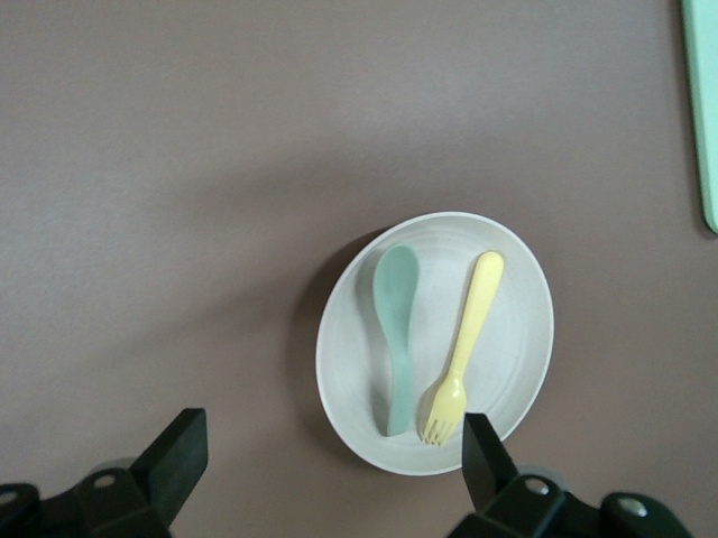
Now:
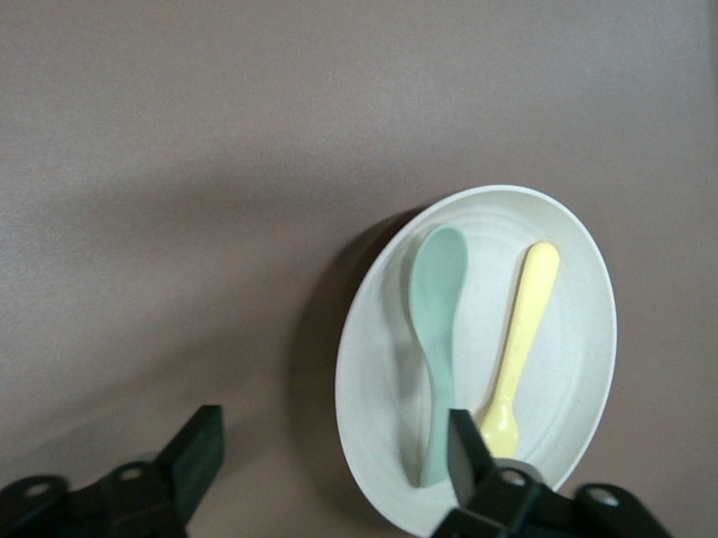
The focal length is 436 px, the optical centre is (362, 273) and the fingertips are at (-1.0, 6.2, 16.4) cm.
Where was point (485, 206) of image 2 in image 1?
[438, 226]
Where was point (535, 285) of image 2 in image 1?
[484, 285]
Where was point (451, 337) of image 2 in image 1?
[408, 327]
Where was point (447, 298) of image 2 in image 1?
[404, 297]
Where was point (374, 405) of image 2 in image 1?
[349, 373]
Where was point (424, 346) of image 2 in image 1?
[386, 333]
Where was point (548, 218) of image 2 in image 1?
[494, 234]
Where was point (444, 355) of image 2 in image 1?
[402, 340]
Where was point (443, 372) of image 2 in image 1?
[401, 353]
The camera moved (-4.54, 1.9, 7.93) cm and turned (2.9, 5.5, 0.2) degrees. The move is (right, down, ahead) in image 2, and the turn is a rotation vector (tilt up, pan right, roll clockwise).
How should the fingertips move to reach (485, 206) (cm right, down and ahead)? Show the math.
Same point in image 1: (438, 226)
Lens distortion: small
Corrected for the turn = (438, 226) rotated by (-2.9, -5.5, -0.2) degrees = (395, 248)
Shift in x = 395 − 485 = -90 px
Pixels from centre = 395 − 362 = 33 px
Depth = (focal length × move right − pixels from centre × move ahead) / shift = (436 × (-4.54) − 33 × 7.93) / (-90) = (-1979.44 − 261.69) / (-90) = -2241.13 / (-90) = 24.9 cm
Right of the camera = (x − centre x) × depth / focal length = (485 − 362) × 24.9 / 436 = 7.0 cm
Down from the camera = (y − centre y) × depth / focal length = (206 − 273) × 24.9 / 436 = -3.8 cm
Offset = (right, down, depth) − fingertips = (7.0, -3.8, 24.9) − (-1.0, 6.2, 16.4) = (8.0, -10.0, 8.5) cm
Between the fingers? no
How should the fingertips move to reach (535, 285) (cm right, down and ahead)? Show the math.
Same point in image 1: (484, 285)
Lens distortion: small
Corrected for the turn = (484, 285) rotated by (-2.9, -5.5, -0.2) degrees = (440, 306)
Shift in x = 440 − 535 = -95 px
Pixels from centre = 440 − 362 = 78 px
Depth = (focal length × move right − pixels from centre × move ahead) / shift = (436 × (-4.54) − 78 × 7.93) / (-95) = (-1979.44 − 618.54) / (-95) = -2597.98 / (-95) = 27.3 cm
Right of the camera = (x − centre x) × depth / focal length = (535 − 362) × 27.3 / 436 = 10.8 cm
Down from the camera = (y − centre y) × depth / focal length = (285 − 273) × 27.3 / 436 = 0.8 cm
Offset = (right, down, depth) − fingertips = (10.8, 0.8, 27.3) − (-1.0, 6.2, 16.4) = (11.8, -5.4, 10.9) cm
Between the fingers? no
